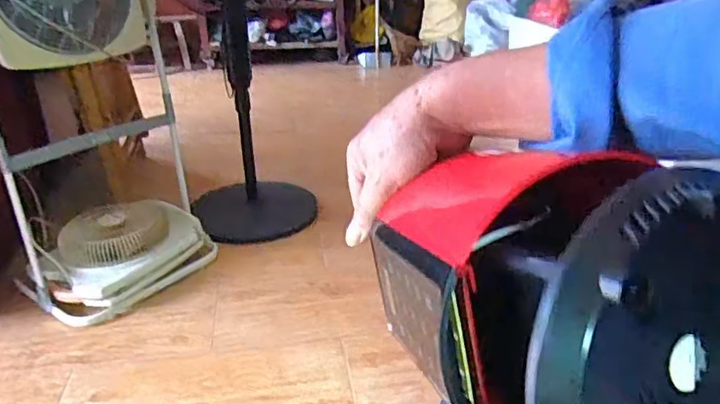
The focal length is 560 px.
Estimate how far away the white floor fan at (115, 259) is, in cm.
152.5
